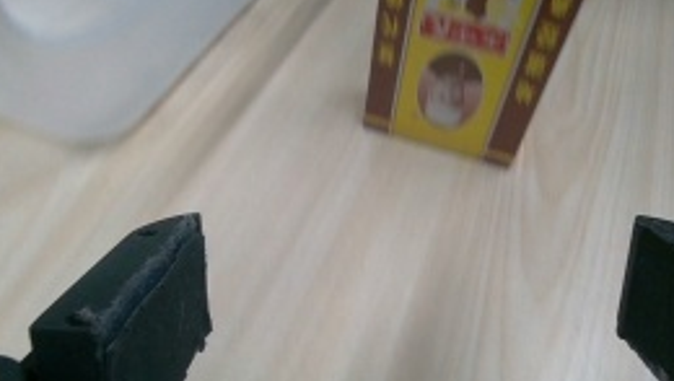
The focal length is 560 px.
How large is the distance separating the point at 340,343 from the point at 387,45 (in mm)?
98

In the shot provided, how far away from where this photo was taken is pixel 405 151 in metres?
0.21

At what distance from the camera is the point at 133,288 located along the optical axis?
67mm

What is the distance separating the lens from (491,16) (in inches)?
6.67

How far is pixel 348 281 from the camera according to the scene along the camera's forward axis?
17.8 cm

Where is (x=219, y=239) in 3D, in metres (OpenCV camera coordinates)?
(-0.038, 0.016, 0.185)

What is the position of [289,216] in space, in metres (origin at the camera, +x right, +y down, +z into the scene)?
(-0.016, 0.009, 0.192)

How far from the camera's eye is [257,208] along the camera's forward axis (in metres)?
0.19

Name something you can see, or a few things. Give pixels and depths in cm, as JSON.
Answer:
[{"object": "box", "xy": [486, 24], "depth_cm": 17.2}]

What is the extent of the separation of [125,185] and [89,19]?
0.10 metres

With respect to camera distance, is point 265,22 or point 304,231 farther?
point 265,22

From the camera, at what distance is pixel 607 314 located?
0.17 metres

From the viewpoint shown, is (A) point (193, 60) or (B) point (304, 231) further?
(A) point (193, 60)

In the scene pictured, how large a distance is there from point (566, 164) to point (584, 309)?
64 millimetres

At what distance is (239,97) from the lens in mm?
227

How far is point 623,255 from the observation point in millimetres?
190

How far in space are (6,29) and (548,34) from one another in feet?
0.50

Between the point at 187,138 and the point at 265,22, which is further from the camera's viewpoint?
the point at 265,22
